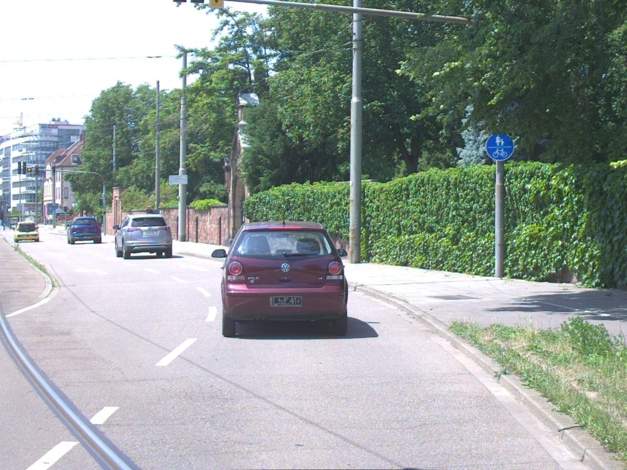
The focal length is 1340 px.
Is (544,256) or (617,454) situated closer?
(617,454)

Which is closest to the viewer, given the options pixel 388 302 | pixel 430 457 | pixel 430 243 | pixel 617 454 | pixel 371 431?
pixel 617 454

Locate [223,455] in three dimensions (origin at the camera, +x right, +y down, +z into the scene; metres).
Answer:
(-0.60, 1.47, 9.01)

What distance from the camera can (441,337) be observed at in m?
17.4

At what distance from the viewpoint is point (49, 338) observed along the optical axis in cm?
1770

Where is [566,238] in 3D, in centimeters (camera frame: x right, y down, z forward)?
(494, 6, 2614)

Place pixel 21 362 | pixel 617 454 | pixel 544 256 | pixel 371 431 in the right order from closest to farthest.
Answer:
1. pixel 617 454
2. pixel 371 431
3. pixel 21 362
4. pixel 544 256

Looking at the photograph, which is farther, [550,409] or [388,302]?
[388,302]

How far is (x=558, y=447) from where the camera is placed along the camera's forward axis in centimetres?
926

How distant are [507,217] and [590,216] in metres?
4.13

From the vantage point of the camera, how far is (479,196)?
99.4 ft

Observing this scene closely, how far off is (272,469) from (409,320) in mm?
11498

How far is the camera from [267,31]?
60.7 m

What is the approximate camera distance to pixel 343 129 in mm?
50373

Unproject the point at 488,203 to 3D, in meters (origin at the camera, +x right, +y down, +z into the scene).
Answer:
(3.91, -0.69, 29.89)

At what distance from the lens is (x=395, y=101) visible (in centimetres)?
5112

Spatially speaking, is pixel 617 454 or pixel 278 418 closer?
pixel 617 454

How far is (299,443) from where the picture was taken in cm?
948

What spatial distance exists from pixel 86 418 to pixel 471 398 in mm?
3313

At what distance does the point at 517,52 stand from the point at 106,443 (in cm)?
1109

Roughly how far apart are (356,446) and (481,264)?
851 inches

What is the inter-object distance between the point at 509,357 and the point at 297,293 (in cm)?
313

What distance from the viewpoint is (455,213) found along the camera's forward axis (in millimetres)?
32161
